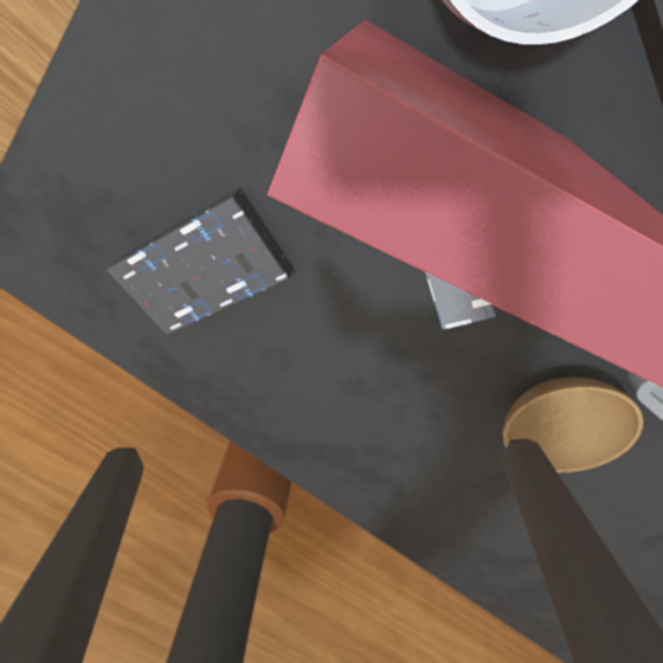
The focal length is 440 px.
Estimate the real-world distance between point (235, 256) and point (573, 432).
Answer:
12.3 inches
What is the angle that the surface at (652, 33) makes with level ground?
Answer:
90°
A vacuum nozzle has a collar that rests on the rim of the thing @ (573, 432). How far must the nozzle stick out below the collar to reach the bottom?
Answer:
1.3 inches
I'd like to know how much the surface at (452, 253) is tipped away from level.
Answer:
0°
